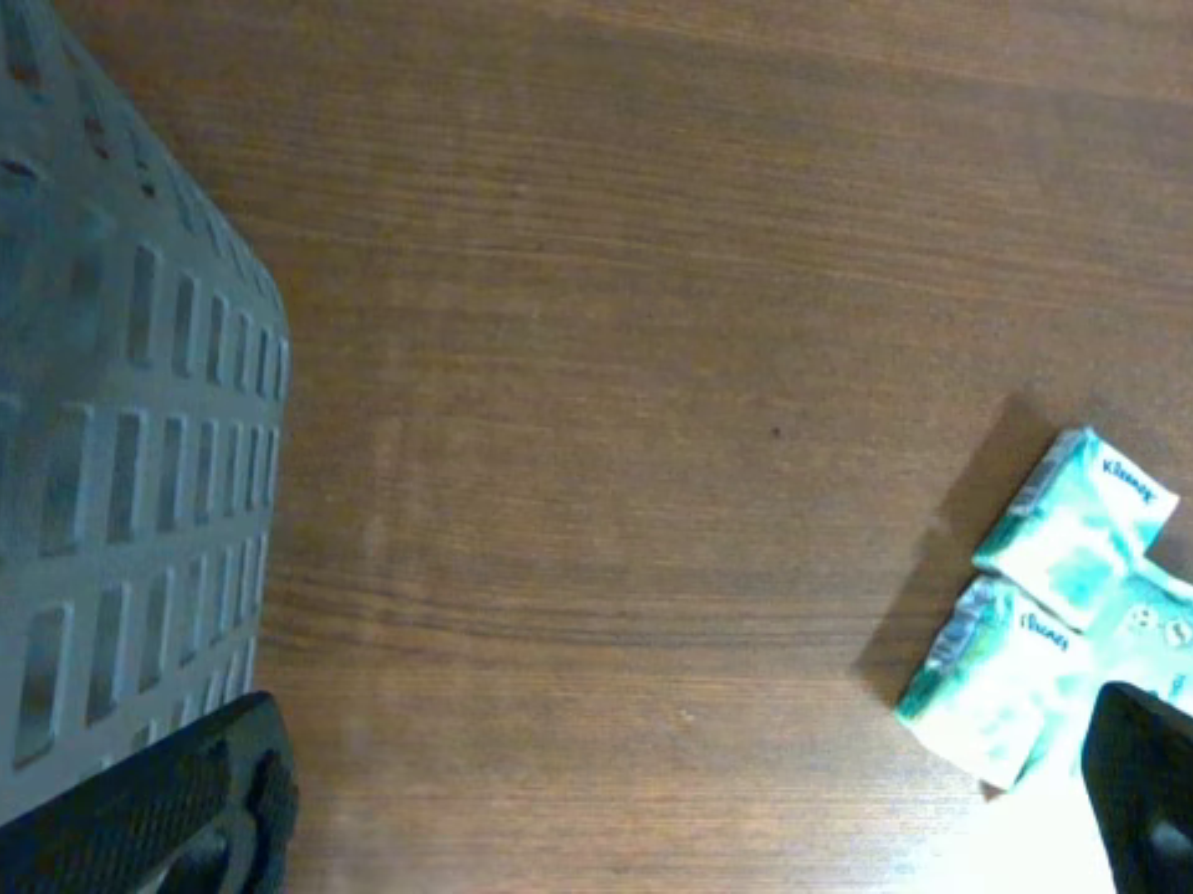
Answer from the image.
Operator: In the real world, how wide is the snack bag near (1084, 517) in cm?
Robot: roughly 5.5 cm
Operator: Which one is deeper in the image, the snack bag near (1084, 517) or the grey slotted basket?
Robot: My answer is the snack bag.
